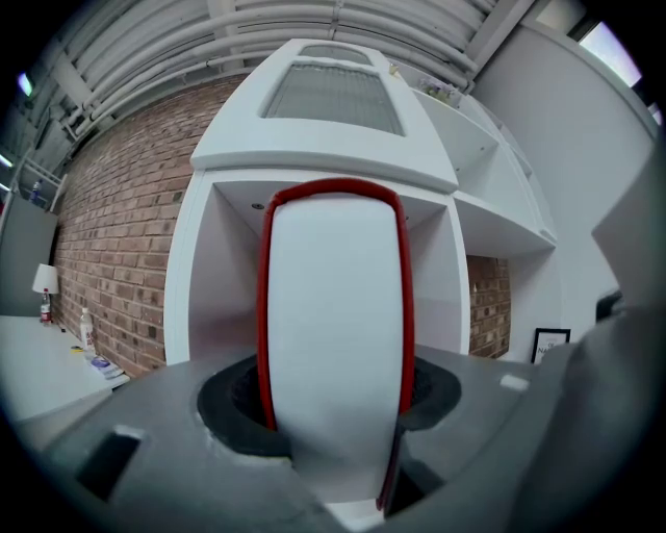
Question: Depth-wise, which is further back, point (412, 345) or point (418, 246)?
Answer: Point (418, 246).

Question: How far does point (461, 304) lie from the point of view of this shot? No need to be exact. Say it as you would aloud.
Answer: One hundred thirty-four millimetres.

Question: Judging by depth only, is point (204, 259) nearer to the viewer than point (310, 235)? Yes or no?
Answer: No.

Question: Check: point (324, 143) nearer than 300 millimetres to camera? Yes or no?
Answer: Yes.

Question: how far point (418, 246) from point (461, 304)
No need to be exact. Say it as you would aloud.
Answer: One hundred two millimetres.

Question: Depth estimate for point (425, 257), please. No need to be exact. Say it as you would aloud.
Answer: One hundred ninety-six millimetres.

